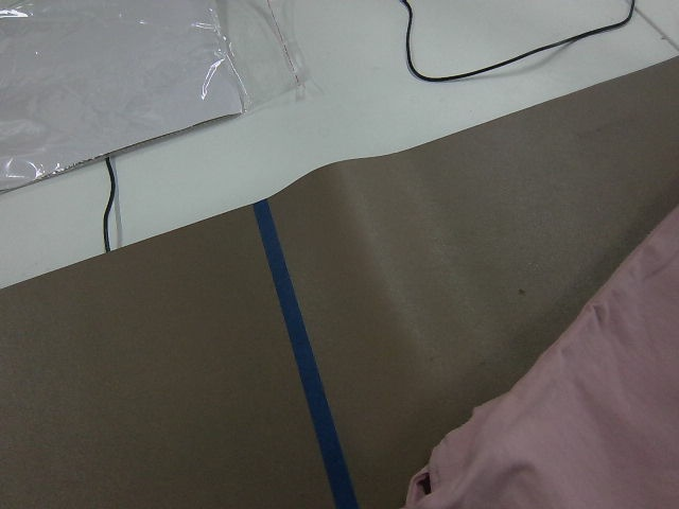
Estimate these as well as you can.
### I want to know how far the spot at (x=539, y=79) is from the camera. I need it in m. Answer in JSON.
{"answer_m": 0.473}

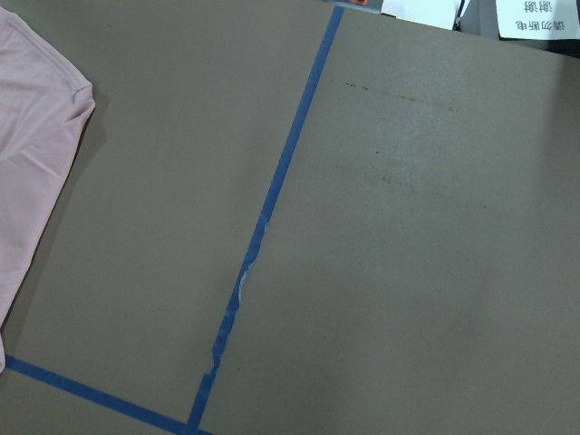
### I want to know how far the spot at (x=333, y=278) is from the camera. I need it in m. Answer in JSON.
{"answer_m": 0.349}

